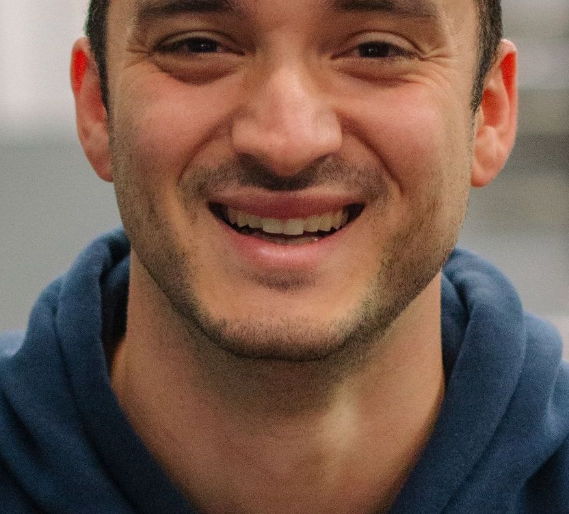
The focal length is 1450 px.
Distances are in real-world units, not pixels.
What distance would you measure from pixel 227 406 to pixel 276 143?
216 millimetres

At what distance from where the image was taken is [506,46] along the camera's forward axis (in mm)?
1159

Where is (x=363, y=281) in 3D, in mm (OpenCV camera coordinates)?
(55, 17, 1013)

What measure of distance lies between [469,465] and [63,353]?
321 millimetres

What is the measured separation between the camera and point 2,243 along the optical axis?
5214 mm

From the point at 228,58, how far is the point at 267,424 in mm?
272

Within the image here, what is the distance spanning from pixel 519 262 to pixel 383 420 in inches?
167

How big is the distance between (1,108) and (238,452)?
4.28 meters

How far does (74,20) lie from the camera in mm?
5203

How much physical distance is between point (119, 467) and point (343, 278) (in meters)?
0.23

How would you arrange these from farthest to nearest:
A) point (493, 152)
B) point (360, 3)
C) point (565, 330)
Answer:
1. point (565, 330)
2. point (493, 152)
3. point (360, 3)

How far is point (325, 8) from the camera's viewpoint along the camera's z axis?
98cm

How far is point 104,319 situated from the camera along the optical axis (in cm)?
118

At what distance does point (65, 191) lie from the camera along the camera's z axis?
5.25 meters

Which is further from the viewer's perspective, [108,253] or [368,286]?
[108,253]

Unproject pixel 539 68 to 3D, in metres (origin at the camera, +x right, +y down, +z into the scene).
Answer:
(0.90, -0.67, 5.17)

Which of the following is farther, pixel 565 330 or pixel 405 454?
pixel 565 330

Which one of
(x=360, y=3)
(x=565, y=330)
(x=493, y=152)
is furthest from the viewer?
(x=565, y=330)

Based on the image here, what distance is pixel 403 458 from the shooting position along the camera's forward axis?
1119 mm

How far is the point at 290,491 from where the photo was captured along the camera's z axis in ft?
3.58

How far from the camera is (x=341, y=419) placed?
1084mm

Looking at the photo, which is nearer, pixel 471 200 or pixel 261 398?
pixel 261 398

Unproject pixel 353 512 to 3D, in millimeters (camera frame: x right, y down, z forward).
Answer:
(52, 194, 1114)
